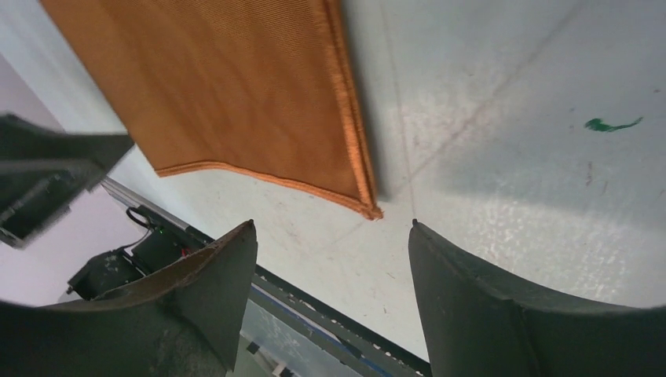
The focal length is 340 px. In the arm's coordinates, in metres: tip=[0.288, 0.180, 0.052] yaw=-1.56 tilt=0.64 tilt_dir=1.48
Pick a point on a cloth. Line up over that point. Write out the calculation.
Cloth: pixel (221, 74)
Going straight down, the gripper lands at: (370, 185)
Offset right in the image ≈ -0.107 m
Offset up in the image ≈ 0.021 m
Image right, in the arm's axes = (cos(yaw), sin(yaw)) = (cos(-1.56), sin(-1.56)) = (0.011, -1.000)
Image up, in the arm's axes = (-sin(yaw), cos(yaw)) = (1.000, 0.011)
Move = offset right × image right + offset up × image up = -0.107 × (0.011, -1.000) + 0.021 × (1.000, 0.011) = (0.020, 0.107) m
Target = tip + move = (0.288, 0.180) + (0.020, 0.107) = (0.308, 0.287) m
Distance to move = √(0.020² + 0.107²) = 0.109 m
Already lined up (within 0.02 m)? 0.109 ≥ 0.02, so no
